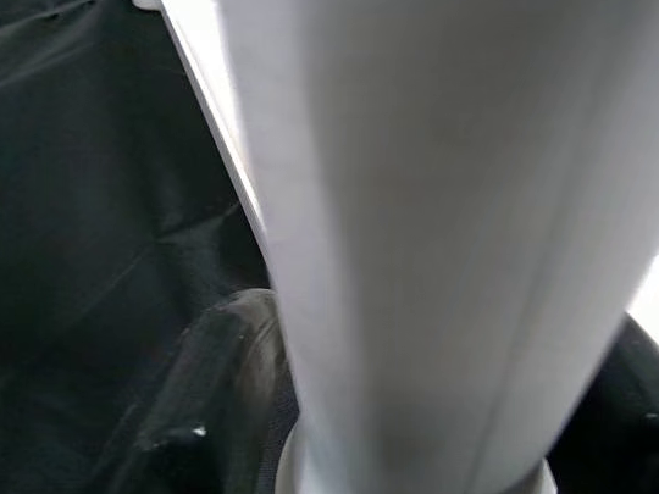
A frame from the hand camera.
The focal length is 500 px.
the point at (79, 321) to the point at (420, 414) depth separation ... 135 millimetres
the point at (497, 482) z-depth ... 64 millimetres
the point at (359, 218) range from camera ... 53 millimetres
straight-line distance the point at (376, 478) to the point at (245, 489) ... 18 millimetres
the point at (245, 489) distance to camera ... 68 millimetres
